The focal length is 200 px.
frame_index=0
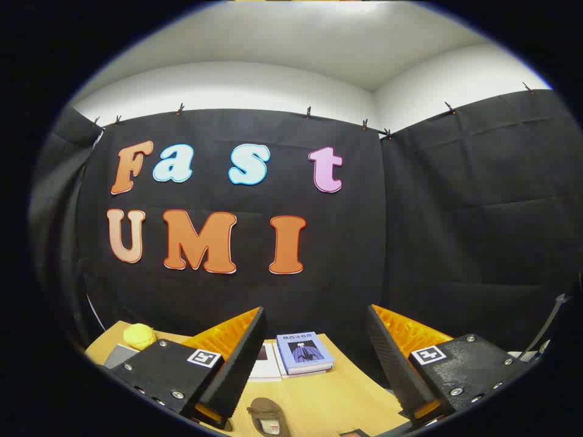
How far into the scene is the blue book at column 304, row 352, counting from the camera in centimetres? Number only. 52.5
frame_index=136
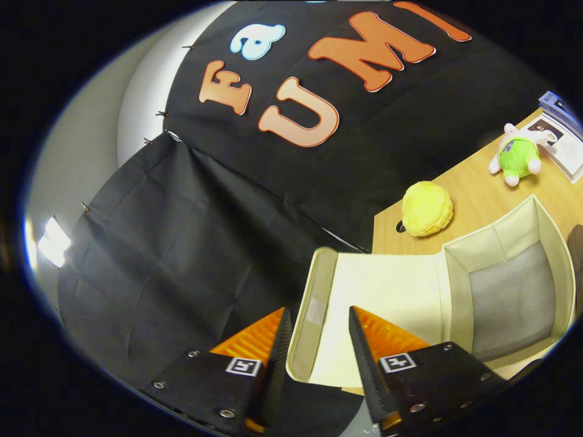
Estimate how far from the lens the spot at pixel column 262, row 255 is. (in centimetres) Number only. 85.7
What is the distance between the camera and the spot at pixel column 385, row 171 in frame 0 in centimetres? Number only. 110.6
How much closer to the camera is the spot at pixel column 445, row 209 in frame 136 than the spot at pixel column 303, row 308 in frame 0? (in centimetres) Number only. 45.1
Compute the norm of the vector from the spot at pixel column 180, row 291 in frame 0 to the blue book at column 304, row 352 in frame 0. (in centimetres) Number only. 63.1
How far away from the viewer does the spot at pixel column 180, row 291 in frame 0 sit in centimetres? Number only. 77.4
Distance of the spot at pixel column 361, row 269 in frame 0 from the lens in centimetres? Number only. 95.2
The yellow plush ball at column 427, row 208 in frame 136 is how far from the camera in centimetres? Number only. 45.9
